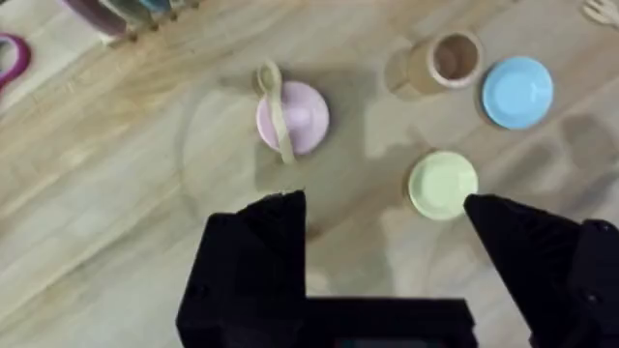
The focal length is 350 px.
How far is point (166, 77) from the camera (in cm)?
38.8
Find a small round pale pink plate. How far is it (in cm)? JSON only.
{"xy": [306, 110], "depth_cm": 39.1}
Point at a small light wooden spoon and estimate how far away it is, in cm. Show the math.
Position in the image: (269, 73)
Endpoints: (265, 62), (290, 162)
Size in pixels = sqrt((290 - 265)^2 + (162 - 62)^2) = 103 px
Real size ≈ 11.2 cm
Depth = focal length * real size / size in pixels = 350 * 11.2 / 103 = 38.1 cm
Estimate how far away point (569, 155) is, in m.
0.415
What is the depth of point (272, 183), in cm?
40.7
